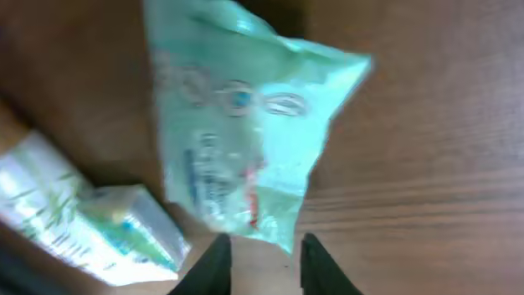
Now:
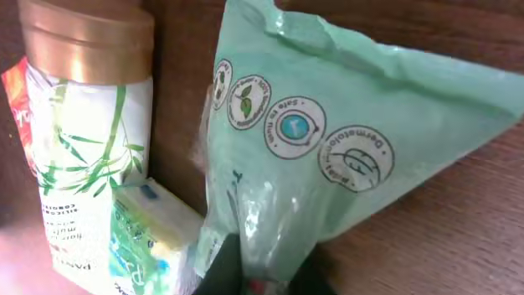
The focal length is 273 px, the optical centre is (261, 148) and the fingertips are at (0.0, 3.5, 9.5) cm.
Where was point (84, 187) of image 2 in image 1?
[58, 219]
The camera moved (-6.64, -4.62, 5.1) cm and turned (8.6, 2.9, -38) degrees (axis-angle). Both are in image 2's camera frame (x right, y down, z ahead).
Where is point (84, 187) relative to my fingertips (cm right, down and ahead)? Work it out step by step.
Match in image 1: (58, 219)
Lens distortion: small
Without the rotation = (58, 219) rotated by (-8.6, -2.9, 38) degrees = (20, 110)
Parallax in y = 110 - 187 = -77 px
Pixels from centre = 110 - 148 = -38 px
Depth = (focal length * move down - pixels from centre * move ahead) / parallax = (273 * (-4.62) - (-38) * 5.1) / (-77) = (-1261.26 - (-193.8)) / (-77) = -1067.46 / (-77) = 13.9 cm
Right of the camera = (x - centre x) * depth / focal length = (84 - 261) * 13.9 / 273 = -9.0 cm
Down from the camera = (y - centre y) * depth / focal length = (187 - 148) * 13.9 / 273 = 2.0 cm
Offset = (right, down, depth) - fingertips = (-9.0, 2.0, 13.9) - (0.0, 3.5, 9.5) = (-9.0, -1.5, 4.4) cm
Is that point where the fingertips would close? no
